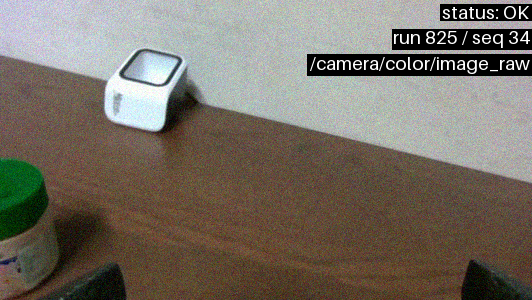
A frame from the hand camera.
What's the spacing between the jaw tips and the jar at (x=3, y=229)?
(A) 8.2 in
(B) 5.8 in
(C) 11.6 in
(A)
